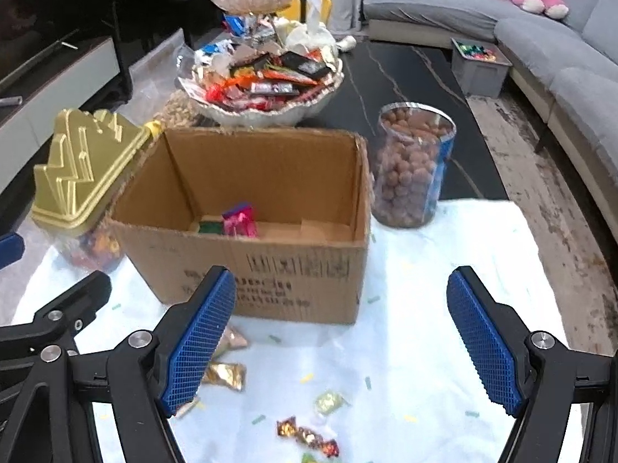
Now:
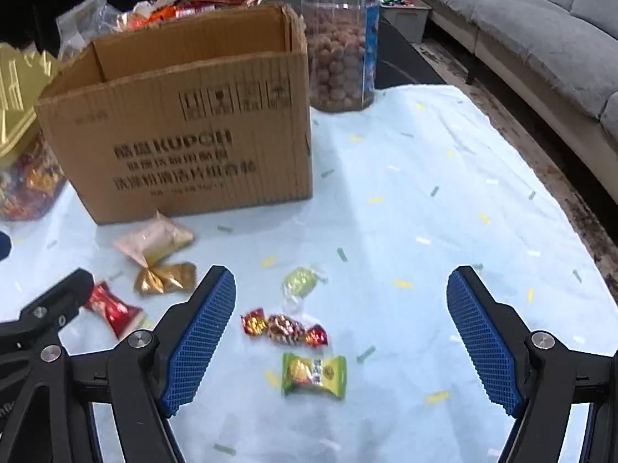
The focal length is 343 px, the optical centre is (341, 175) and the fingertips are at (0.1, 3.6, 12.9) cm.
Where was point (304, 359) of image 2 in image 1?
[318, 462]
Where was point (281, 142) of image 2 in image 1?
[335, 294]
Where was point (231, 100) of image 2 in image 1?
[294, 267]
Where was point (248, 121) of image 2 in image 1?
[308, 280]
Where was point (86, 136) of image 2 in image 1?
[158, 257]
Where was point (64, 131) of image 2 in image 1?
[137, 248]
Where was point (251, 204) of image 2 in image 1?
[300, 321]
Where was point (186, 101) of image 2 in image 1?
[253, 261]
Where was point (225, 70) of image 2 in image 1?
[291, 249]
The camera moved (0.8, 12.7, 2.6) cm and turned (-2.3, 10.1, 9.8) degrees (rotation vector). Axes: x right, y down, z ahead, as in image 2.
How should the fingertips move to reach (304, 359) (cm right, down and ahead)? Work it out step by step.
In image 1: (318, 462)
Lens distortion: too large to triangulate
Estimated depth ≈ 20.2 cm
Right of the camera ≈ -2.4 cm
Down from the camera ≈ 12.1 cm
From the fingertips = (right, down, depth) - fingertips = (-2.4, 12.1, 20.2) - (0.1, 3.6, 12.9) = (-2.5, 8.5, 7.3) cm
Is that point where the fingertips would close? no
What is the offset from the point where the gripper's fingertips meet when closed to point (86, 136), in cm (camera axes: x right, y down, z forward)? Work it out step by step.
In image 1: (158, 257)
Lens distortion: too large to triangulate
Estimated depth ≈ 21.9 cm
Right of the camera ≈ -20.6 cm
Down from the camera ≈ -3.1 cm
From the fingertips = (right, down, depth) - fingertips = (-20.6, -3.1, 21.9) - (0.1, 3.6, 12.9) = (-20.7, -6.7, 9.0) cm
Is that point where the fingertips would close? no
